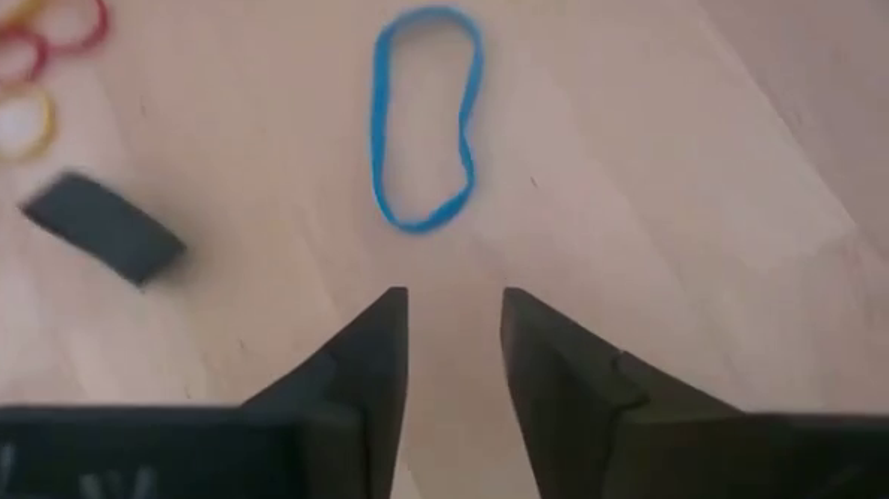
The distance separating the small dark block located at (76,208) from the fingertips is 12.6 cm.
